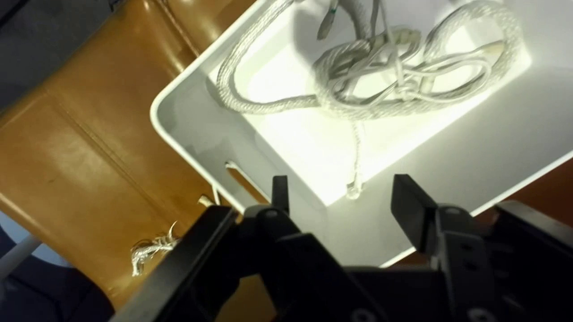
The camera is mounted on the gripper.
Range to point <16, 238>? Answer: 149.2 cm, roughly.
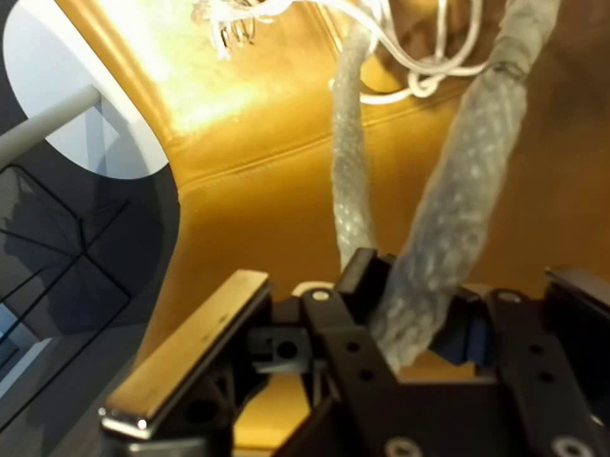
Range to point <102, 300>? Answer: 197.0 cm, roughly.
